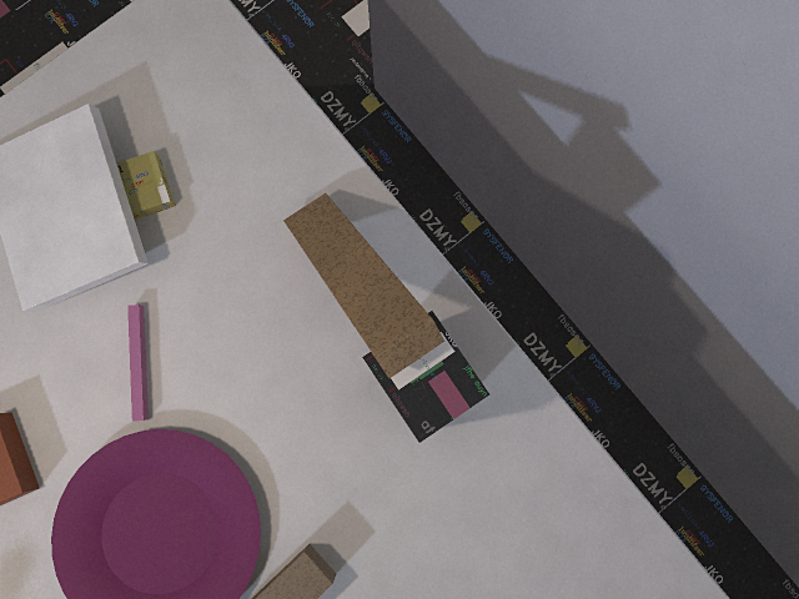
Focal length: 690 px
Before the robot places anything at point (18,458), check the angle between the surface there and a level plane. 89°.
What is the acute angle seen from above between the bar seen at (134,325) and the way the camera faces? 6°.
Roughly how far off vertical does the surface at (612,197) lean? 0°.
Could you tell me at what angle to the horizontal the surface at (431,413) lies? 0°.
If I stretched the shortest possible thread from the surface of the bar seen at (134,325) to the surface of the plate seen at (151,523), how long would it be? 0.9 cm.
